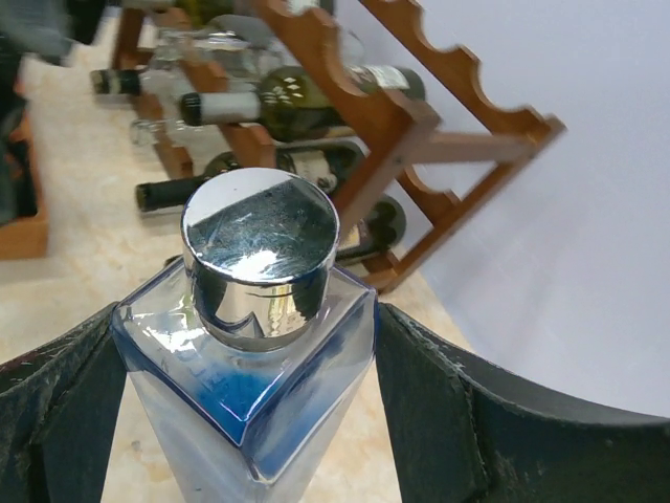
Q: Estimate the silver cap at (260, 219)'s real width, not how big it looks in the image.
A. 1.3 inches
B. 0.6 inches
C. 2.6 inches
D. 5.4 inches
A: A
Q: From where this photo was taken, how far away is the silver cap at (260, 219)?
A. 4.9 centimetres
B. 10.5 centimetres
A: B
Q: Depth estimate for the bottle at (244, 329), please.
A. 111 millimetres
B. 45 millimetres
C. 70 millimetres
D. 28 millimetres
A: A
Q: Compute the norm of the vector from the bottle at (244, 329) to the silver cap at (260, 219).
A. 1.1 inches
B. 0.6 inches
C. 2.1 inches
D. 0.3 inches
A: A
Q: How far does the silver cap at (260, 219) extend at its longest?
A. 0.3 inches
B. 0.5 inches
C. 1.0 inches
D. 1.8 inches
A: D
